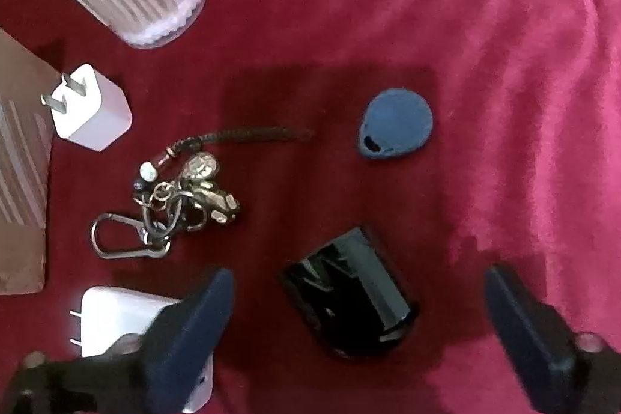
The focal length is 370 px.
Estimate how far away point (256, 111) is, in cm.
14.8
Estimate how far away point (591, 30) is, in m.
0.164
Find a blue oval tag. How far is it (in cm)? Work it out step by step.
Position in the image: (397, 133)
Edges: (360, 123), (433, 123)
Size in the image = 433 - 360 = 73 px
Real size ≈ 2.9 cm
Distance from the camera = focal length * real size / size in the image = 370 * 2.9 / 73 = 14.7 cm
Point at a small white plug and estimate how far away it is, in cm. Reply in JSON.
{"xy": [89, 108], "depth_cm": 12.0}
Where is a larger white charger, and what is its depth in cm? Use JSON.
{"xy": [122, 321], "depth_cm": 10.4}
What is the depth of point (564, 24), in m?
0.163
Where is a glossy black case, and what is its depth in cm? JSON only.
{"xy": [351, 300], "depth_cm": 10.6}
